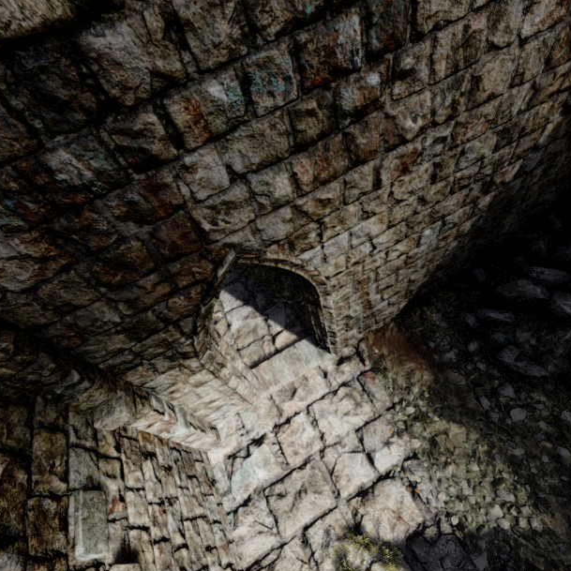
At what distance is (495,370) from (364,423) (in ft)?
8.71

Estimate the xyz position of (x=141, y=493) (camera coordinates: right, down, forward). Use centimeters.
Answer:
(-175, 252, 368)

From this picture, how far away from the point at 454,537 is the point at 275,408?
3539 mm

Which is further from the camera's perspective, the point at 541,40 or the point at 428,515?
the point at 428,515

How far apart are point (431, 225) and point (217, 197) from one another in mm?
3405

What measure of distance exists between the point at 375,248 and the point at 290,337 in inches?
138

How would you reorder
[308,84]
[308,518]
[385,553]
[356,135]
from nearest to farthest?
[308,84], [356,135], [385,553], [308,518]

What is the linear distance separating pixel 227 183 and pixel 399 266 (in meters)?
3.56

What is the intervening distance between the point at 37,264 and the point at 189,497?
421 centimetres

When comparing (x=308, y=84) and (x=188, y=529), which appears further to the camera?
(x=188, y=529)

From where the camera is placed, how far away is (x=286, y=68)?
7.02 feet

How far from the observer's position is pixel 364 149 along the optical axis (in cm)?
288

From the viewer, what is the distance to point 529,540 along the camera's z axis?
4.46 metres

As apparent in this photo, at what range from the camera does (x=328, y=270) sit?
4210 mm

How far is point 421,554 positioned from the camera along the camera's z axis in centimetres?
468

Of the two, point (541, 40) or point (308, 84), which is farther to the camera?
point (541, 40)

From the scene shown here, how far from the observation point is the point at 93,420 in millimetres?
3472

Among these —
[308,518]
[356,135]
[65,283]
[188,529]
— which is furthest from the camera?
[308,518]

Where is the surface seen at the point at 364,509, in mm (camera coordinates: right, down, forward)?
(1341, 3804, 5115)

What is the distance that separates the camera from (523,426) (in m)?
5.12

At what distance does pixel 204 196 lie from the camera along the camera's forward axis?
8.34 feet

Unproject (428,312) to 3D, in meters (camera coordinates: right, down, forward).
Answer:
(3.14, 0.59, 6.57)

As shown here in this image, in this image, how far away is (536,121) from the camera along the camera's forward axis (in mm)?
3781
